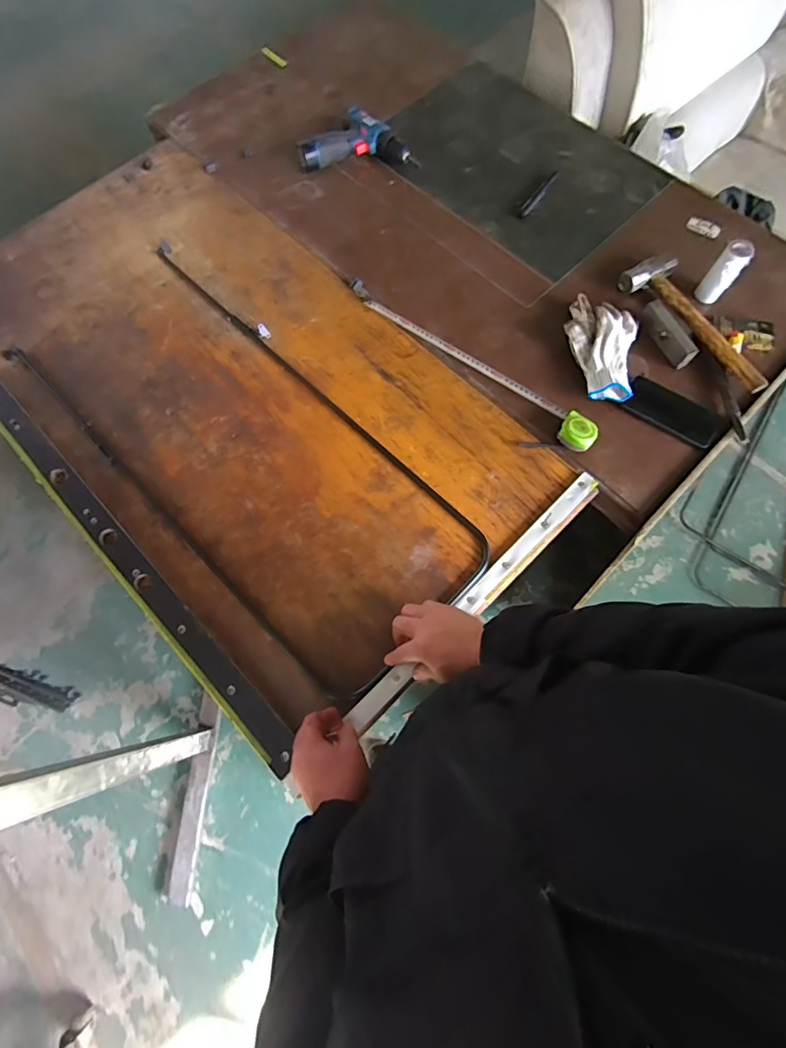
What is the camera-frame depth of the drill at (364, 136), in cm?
99.6
